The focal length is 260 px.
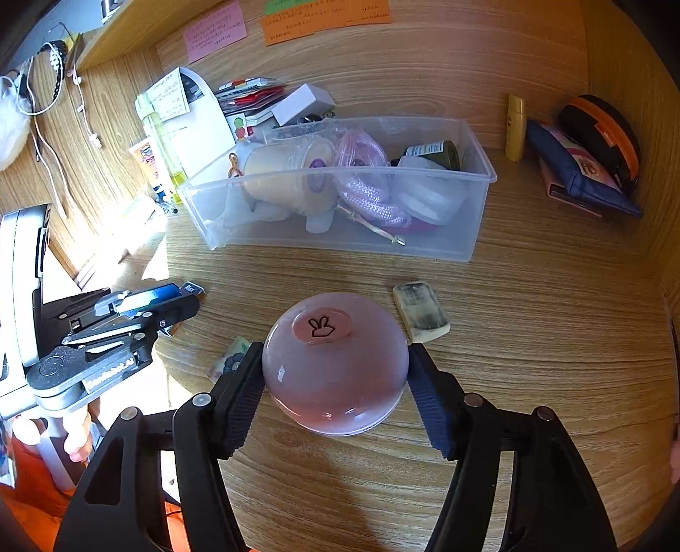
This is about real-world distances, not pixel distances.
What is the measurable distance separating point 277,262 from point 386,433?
0.160 m

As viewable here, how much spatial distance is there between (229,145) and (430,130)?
0.273 metres

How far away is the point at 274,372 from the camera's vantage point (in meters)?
0.090

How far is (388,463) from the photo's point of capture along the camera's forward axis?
3.95 inches

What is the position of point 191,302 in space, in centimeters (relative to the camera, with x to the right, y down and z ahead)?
(-11.1, 2.0, 17.5)

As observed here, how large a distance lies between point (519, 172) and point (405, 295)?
275mm

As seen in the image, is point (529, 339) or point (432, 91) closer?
point (529, 339)

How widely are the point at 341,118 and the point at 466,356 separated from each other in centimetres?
39.7

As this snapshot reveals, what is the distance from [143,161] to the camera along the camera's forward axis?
1.167 feet

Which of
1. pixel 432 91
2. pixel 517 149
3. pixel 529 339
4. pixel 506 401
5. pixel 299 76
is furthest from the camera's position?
pixel 299 76

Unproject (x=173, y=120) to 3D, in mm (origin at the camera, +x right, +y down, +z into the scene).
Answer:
(-268, -256, 310)

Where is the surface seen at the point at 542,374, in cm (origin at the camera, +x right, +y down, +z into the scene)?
(11.7, 5.6, 11.1)

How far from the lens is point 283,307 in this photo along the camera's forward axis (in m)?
0.183

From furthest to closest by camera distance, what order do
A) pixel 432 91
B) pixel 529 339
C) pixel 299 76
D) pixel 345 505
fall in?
pixel 299 76, pixel 432 91, pixel 529 339, pixel 345 505

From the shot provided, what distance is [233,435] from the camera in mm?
63

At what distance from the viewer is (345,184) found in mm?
163

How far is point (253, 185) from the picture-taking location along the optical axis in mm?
181

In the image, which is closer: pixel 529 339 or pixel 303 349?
pixel 303 349

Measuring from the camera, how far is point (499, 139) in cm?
31.9

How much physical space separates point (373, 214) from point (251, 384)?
13.4 cm

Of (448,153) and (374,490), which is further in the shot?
(448,153)

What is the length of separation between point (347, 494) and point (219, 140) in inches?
16.64

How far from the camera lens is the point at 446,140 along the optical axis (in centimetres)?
22.2
